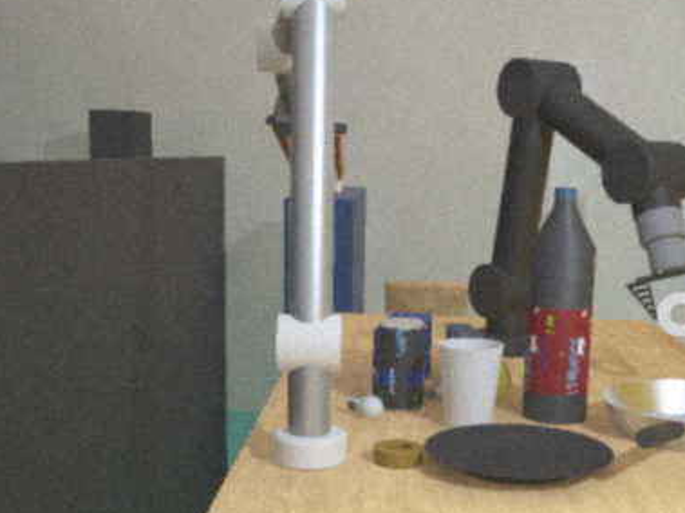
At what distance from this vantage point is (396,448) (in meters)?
1.16

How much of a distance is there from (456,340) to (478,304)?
469 mm

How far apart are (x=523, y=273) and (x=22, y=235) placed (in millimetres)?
954

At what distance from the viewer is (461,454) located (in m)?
1.16

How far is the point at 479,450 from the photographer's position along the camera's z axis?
117.7 cm

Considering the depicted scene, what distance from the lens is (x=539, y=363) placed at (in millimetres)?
1311

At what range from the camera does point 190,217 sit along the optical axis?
1.85 metres

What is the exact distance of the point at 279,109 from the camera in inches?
54.85

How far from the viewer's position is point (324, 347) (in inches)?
43.41

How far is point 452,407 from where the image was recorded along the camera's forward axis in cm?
127.6

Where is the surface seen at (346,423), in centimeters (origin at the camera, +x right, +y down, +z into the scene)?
(0.5, 21.8, 131.0)

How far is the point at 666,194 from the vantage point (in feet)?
4.85

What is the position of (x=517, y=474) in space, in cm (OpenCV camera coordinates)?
(19.3, 24.0, 108.9)

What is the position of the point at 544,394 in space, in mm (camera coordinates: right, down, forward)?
(267, 182, 1309)

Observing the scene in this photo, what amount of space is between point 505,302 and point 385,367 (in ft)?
1.43

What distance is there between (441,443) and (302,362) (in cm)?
19.7
